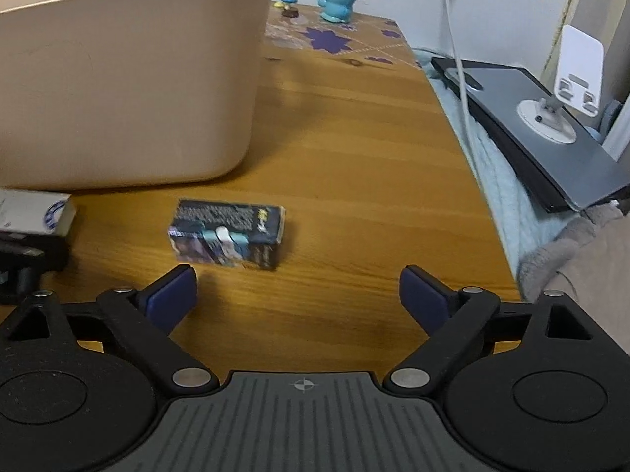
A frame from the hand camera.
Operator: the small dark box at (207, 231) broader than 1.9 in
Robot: nope
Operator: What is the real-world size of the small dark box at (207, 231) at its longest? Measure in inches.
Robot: 1.9 in
